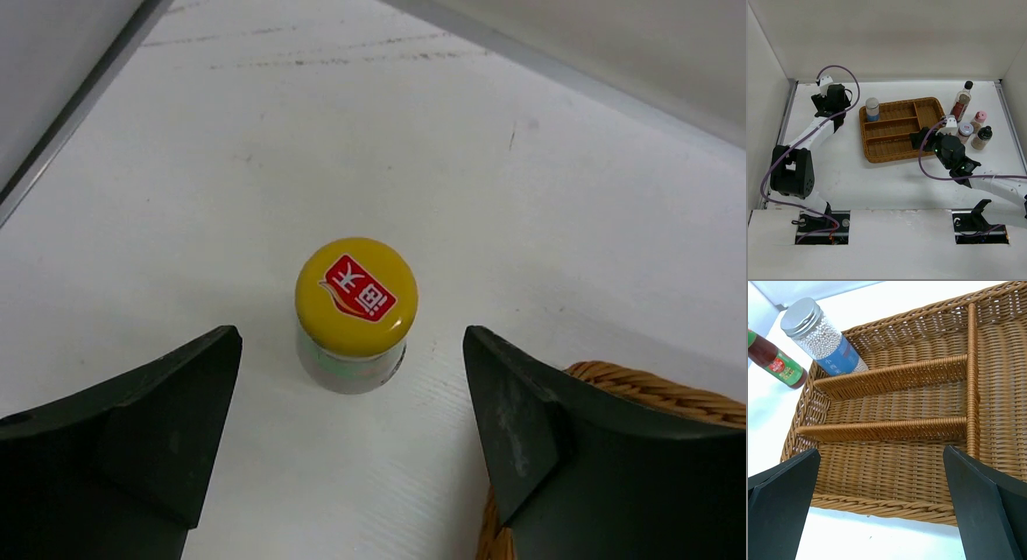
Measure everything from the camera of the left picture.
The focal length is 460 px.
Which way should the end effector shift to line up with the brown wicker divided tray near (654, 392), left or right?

right

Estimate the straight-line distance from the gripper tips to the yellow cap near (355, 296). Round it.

3 cm

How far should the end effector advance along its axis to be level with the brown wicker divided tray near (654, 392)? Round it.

3 cm

